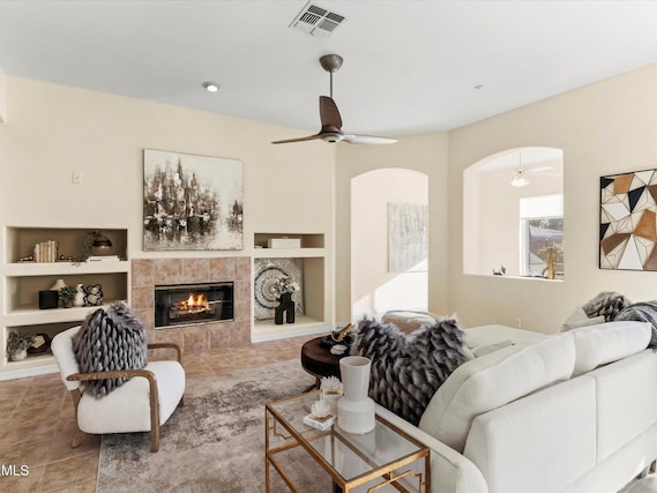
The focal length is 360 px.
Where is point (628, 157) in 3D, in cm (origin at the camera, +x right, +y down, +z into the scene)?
(301, -89, 373)

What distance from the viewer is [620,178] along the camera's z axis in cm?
378

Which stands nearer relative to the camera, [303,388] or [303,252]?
[303,388]

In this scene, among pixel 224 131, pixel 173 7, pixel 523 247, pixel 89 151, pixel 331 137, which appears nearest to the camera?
pixel 173 7

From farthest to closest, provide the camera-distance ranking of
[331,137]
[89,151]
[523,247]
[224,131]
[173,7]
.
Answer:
[523,247]
[224,131]
[89,151]
[331,137]
[173,7]

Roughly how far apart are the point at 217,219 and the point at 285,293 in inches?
61.9

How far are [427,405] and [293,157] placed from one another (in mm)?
4312

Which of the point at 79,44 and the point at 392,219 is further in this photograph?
the point at 392,219

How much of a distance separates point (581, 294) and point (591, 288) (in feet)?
0.42

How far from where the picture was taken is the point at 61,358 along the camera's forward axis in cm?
224

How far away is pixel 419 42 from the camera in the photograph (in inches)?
121

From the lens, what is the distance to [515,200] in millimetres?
6802

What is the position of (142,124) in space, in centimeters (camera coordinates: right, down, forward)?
(-221, -145, 419)

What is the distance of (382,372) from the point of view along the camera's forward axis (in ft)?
5.61

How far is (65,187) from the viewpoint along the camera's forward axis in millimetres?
3789

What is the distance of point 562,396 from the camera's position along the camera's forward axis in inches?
61.5

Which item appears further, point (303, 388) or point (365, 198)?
point (365, 198)

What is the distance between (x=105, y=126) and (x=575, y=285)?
220 inches

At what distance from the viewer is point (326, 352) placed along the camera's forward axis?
9.72 ft

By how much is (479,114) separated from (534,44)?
5.67 feet

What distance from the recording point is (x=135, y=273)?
4146mm

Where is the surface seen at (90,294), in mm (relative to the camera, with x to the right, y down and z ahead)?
(-2692, 548, 3962)

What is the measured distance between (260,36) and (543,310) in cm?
429
